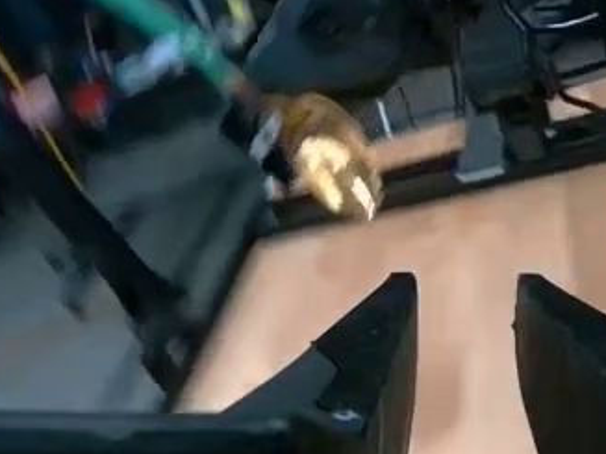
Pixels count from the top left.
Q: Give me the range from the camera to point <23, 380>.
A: It's 274.6cm away.
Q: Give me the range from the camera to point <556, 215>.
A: It's 55.9cm away.
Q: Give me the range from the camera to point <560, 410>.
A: It's 7.7cm away.
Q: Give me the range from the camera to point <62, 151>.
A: It's 246.4cm away.
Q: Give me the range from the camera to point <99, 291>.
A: It's 307.1cm away.
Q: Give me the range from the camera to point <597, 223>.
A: It's 52.5cm away.
